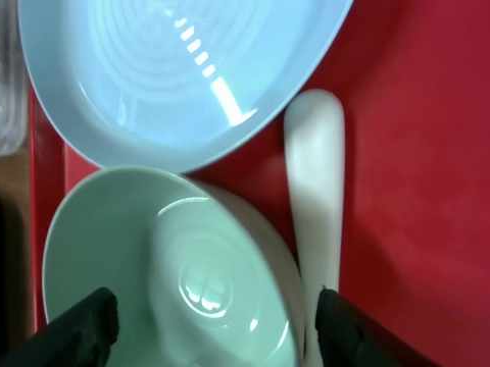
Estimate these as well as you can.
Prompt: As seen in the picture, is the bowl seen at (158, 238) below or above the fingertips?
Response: above

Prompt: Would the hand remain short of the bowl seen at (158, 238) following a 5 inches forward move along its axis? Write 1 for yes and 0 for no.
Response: 0

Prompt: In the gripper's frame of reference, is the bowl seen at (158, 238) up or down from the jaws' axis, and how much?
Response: down by 0.9 inches

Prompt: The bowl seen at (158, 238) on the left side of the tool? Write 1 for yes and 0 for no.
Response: 1

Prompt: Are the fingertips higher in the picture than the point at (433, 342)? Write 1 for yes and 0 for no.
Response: 1

